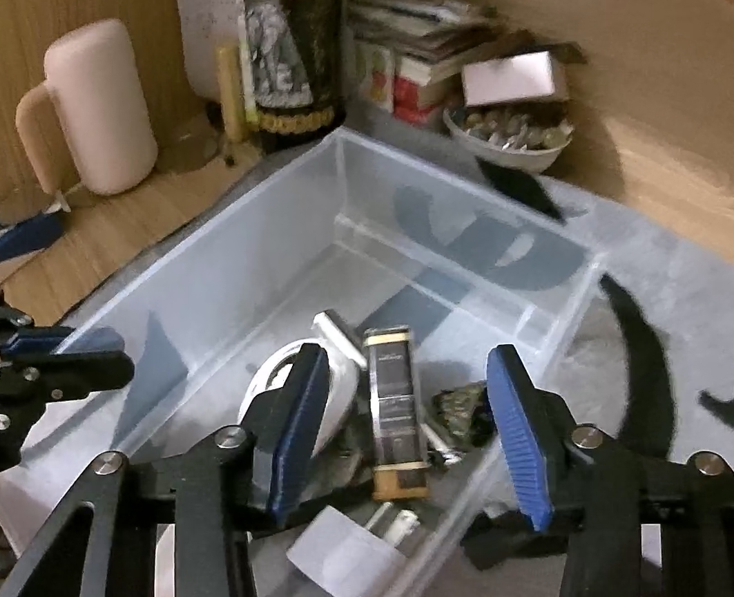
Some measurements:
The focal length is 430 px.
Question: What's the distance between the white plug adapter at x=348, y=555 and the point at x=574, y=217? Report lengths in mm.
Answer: 273mm.

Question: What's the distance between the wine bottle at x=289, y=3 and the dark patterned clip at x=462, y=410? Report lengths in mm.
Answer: 261mm.

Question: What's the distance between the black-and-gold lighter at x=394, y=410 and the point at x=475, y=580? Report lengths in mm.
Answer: 88mm.

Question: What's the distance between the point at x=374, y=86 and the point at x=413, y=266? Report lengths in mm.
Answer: 166mm.

